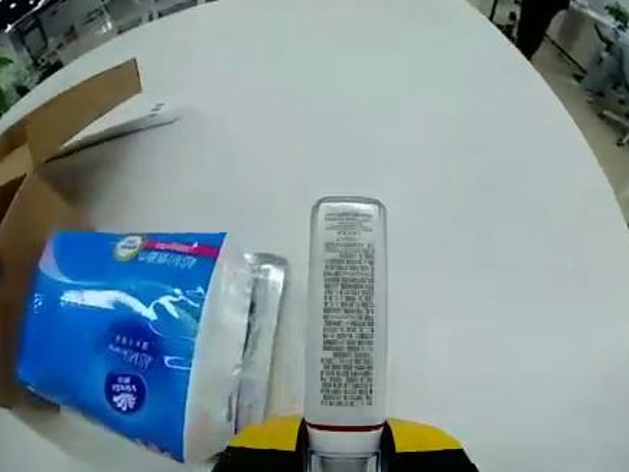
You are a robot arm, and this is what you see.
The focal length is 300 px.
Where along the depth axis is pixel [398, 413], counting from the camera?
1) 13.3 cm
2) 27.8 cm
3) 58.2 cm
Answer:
1
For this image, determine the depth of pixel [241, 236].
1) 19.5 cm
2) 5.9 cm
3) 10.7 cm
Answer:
1
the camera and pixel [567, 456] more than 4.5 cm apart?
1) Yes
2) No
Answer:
1
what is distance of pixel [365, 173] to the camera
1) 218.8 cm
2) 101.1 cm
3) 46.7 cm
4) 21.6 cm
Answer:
4
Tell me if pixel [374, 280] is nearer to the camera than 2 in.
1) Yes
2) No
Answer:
2
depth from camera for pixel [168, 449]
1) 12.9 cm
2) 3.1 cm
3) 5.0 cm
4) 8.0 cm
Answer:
4
